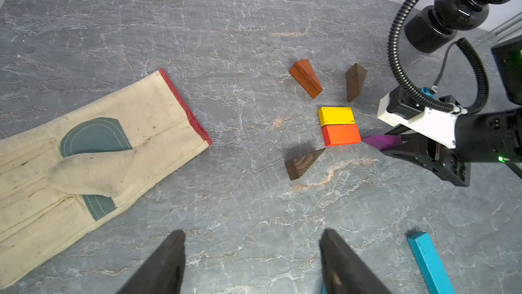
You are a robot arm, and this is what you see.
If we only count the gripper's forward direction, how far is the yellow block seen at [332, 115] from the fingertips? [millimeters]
252 mm.

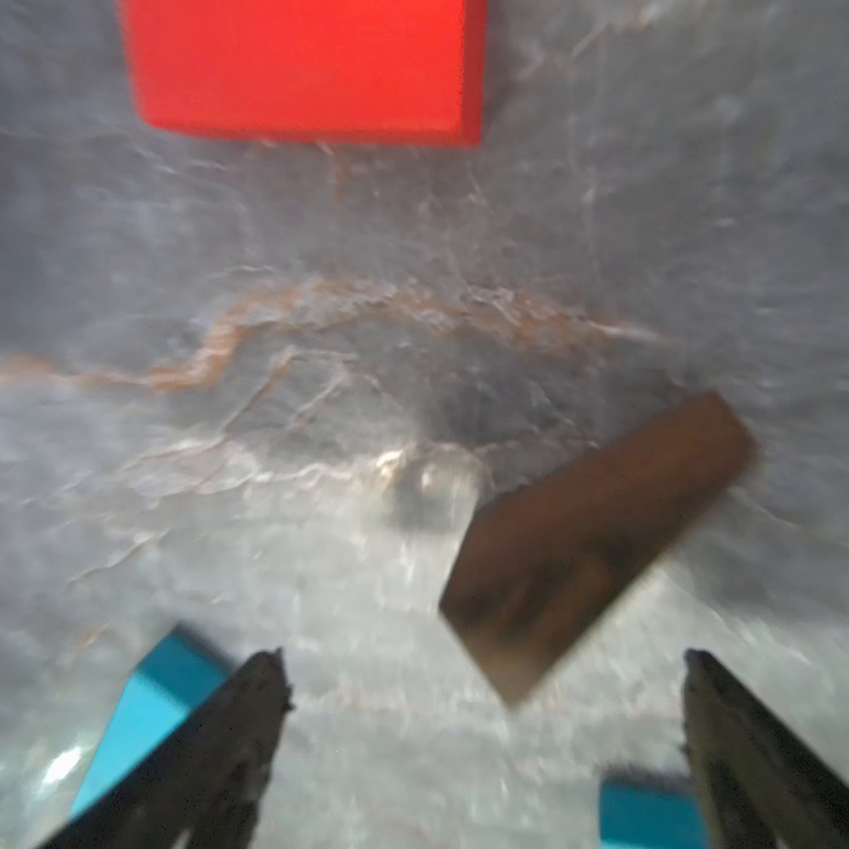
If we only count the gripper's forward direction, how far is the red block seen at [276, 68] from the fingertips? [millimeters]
33 mm.

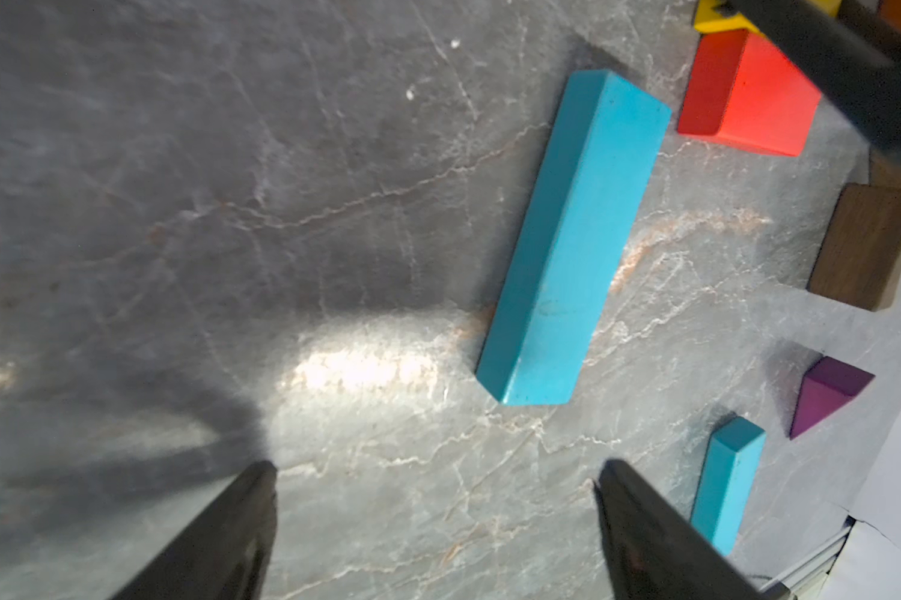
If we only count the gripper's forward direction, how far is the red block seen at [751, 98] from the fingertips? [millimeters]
76 mm.

